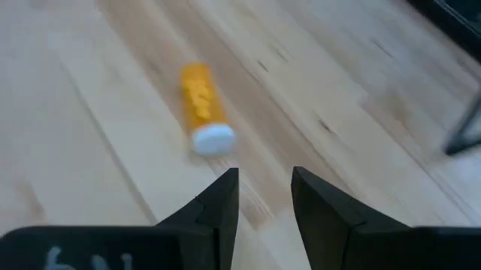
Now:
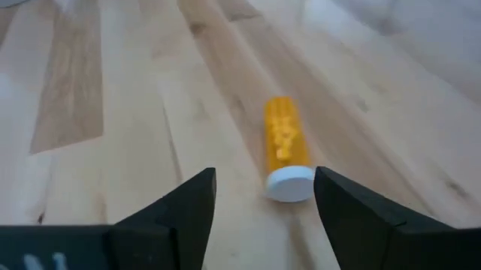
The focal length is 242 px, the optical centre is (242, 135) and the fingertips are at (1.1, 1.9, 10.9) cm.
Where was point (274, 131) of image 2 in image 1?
[192, 94]
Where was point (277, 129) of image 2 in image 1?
[194, 92]
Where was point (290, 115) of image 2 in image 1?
[206, 80]
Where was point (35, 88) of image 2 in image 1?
out of view
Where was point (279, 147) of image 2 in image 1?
[198, 107]
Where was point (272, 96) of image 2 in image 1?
[187, 60]
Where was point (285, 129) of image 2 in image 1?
[202, 91]
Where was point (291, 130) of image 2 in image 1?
[207, 92]
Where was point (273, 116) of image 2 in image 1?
[189, 81]
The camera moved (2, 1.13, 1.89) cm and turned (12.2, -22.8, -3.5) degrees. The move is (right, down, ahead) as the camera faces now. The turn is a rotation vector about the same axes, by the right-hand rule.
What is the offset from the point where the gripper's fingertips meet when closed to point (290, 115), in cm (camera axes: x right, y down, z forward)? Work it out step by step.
Match in image 1: (206, 80)
Lens distortion: small
With the camera's turn undone = (206, 80) rotated by (-12.2, 22.8, 3.5) degrees = (306, 133)
Shift in y = 133 - 115 = 18 px
Pixels from centre = 133 - 135 = -2 px
Depth = (focal length × move down - pixels from centre × move ahead) / shift = (242 × 1.13 - (-2) × 1.89) / 18 = (273.46 - (-3.78)) / 18 = 277.24 / 18 = 15.4 cm
Right of the camera = (x - centre x) × depth / focal length = (290 - 242) × 15.4 / 242 = 3.1 cm
Down from the camera = (y - centre y) × depth / focal length = (115 - 135) × 15.4 / 242 = -1.3 cm
Offset = (right, down, depth) - fingertips = (3.1, -1.3, 15.4) - (1.1, 1.9, 10.9) = (2.0, -3.2, 4.5) cm
Would the fingertips close on that exact spot? no
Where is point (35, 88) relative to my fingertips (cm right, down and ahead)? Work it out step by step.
Match in image 1: out of view, so can't triangulate
Depth ≈ 19.7 cm
Right of the camera ≈ -17.1 cm
Down from the camera ≈ -3.9 cm
Offset = (right, down, depth) - fingertips = (-17.1, -3.9, 19.7) - (1.1, 1.9, 10.9) = (-18.2, -5.8, 8.8) cm
Would the fingertips close on that exact spot? no
